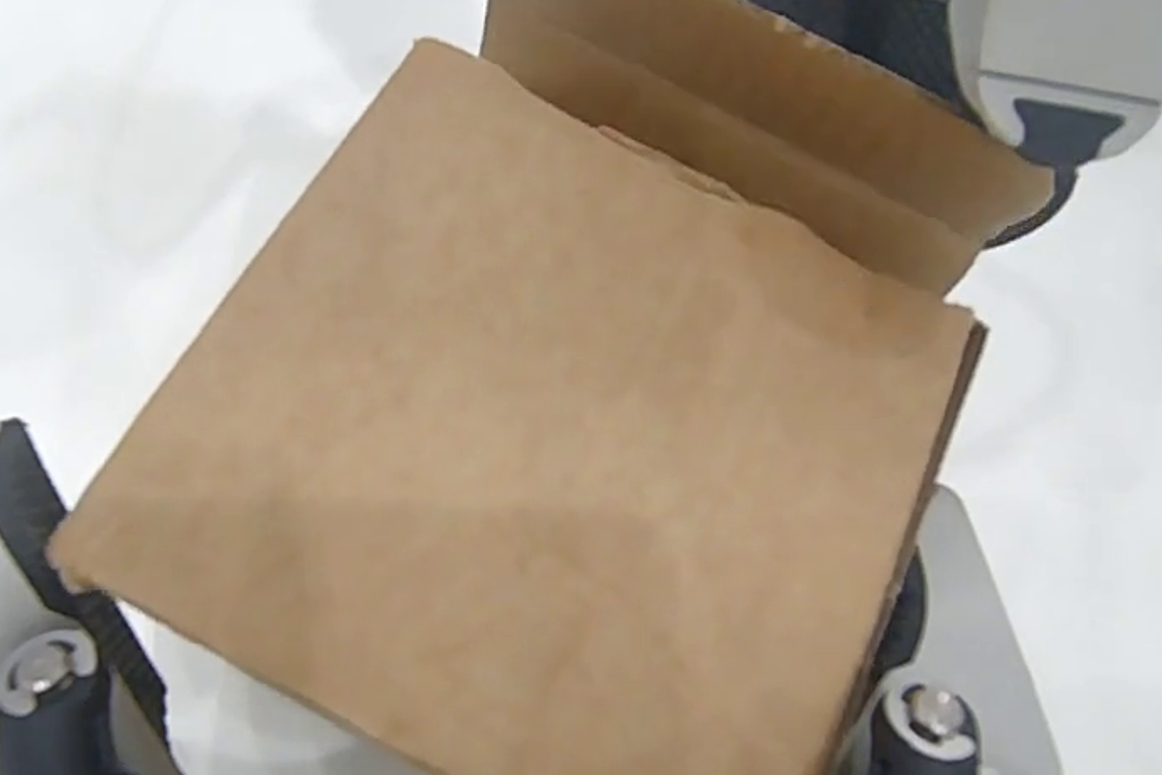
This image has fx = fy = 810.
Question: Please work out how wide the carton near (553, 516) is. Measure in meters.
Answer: ~0.083 meters

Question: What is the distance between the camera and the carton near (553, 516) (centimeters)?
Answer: ~8.6 centimeters

